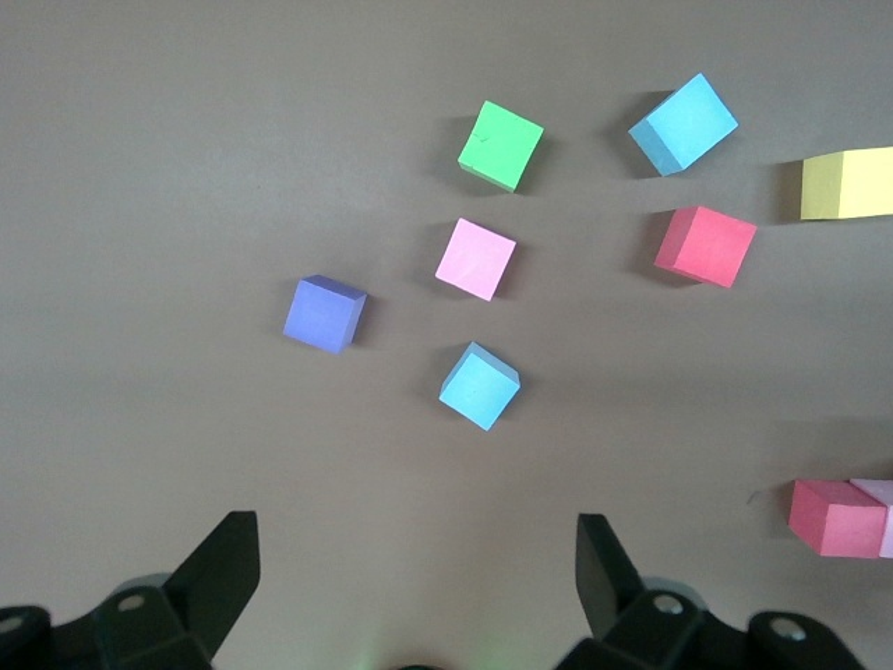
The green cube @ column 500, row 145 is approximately 5.7 cm in width.
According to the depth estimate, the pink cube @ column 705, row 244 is 50.9 cm from the camera.
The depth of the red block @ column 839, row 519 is 55.9 cm.
